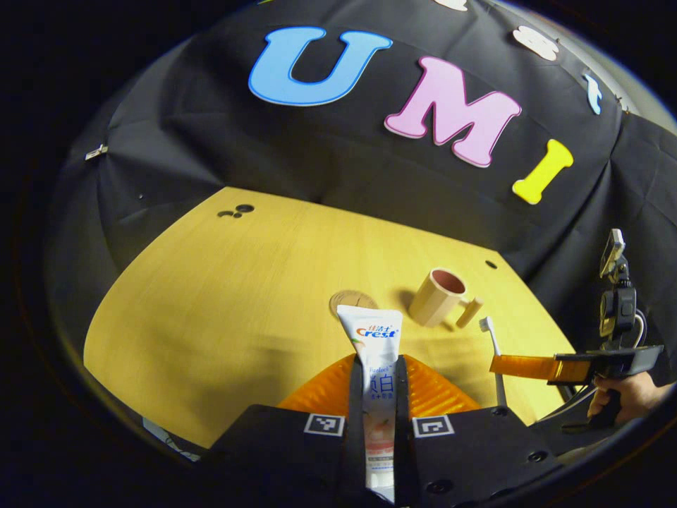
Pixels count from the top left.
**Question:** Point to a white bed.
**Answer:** I don't see the white bed anywhere in the frame.

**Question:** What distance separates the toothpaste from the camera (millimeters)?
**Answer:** 117 mm

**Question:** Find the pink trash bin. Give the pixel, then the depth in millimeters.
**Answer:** I can't see the pink trash bin here.

